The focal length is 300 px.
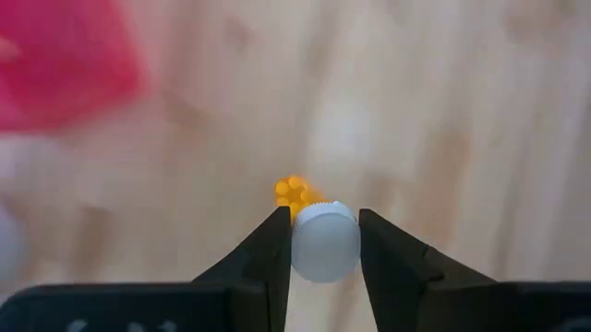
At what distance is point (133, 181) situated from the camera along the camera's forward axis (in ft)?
0.778

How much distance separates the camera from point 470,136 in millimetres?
251

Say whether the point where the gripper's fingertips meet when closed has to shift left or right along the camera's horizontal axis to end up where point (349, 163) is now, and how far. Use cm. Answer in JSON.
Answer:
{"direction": "right", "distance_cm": 3.2}

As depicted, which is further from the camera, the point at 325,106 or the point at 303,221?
the point at 325,106

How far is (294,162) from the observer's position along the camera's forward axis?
0.244 metres

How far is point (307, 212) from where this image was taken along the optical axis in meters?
0.098

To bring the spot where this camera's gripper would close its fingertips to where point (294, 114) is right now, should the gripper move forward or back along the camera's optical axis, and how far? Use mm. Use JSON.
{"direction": "forward", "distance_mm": 132}

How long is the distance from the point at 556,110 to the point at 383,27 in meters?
0.166

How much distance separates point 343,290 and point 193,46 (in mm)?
234

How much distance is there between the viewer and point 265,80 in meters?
0.239

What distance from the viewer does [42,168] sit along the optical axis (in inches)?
9.14

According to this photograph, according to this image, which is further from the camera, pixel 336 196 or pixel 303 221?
pixel 336 196

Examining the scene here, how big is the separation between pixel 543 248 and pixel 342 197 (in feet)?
0.615

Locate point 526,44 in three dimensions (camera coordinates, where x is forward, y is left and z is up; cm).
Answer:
(24.9, -19.3, 10.5)

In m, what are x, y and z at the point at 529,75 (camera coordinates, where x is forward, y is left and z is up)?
(0.251, -0.197, 0.080)

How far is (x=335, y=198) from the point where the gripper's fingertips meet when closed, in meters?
0.140

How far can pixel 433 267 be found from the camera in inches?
2.50

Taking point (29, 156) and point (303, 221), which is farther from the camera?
point (29, 156)

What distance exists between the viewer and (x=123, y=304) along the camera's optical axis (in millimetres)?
35

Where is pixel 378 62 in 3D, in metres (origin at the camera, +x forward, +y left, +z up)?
(0.243, -0.065, 0.087)

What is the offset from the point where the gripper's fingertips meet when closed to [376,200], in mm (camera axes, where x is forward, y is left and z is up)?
(140, -55, -7)

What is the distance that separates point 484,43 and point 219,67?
22.0cm

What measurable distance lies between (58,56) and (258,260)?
0.855ft

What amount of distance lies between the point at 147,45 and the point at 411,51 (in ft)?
0.692

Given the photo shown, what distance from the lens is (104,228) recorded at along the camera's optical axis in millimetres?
238
